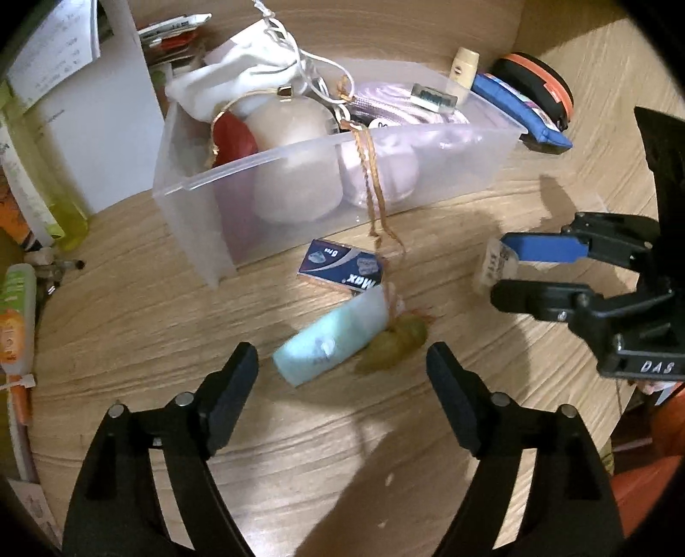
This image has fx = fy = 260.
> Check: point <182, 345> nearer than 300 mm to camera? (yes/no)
Yes.
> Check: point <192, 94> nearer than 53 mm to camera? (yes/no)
No.
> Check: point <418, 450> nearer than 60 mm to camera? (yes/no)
No.
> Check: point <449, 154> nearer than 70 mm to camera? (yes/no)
No.
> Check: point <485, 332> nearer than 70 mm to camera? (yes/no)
No.
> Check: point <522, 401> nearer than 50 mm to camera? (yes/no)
No.
